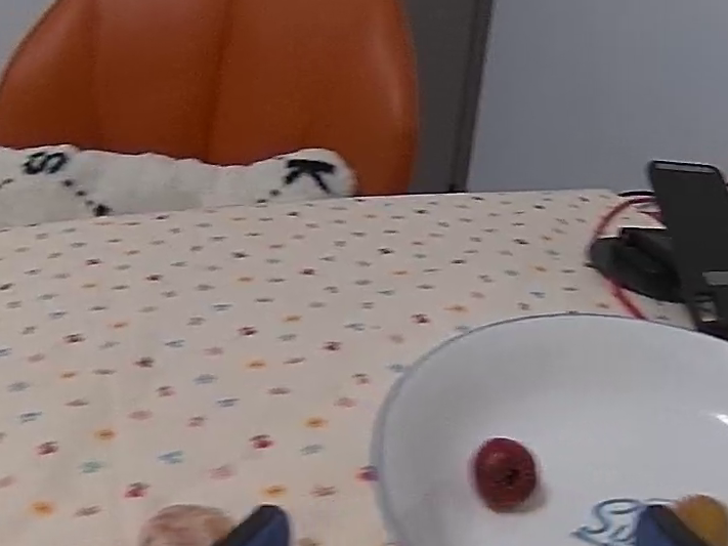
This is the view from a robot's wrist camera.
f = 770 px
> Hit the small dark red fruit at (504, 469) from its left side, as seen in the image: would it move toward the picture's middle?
No.
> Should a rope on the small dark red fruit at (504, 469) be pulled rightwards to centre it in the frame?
No.
